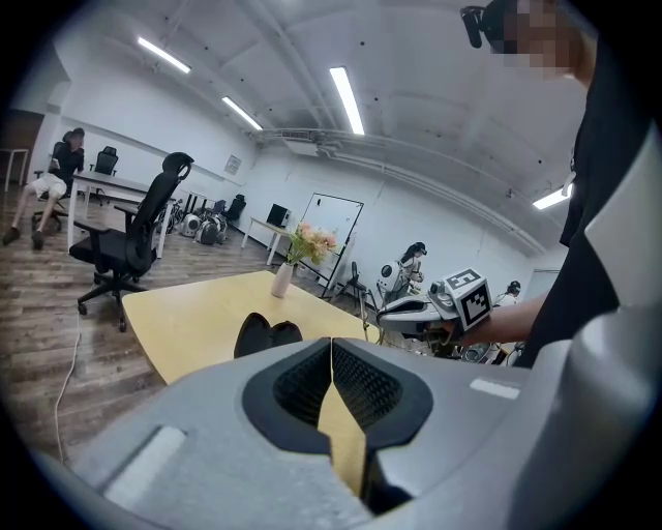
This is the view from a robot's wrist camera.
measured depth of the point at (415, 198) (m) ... 3.1
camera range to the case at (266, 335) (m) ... 0.3
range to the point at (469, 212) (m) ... 2.7
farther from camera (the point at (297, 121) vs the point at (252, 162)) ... point at (252, 162)
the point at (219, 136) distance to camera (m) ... 3.2
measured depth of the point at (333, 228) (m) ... 2.6
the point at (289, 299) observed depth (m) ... 0.6
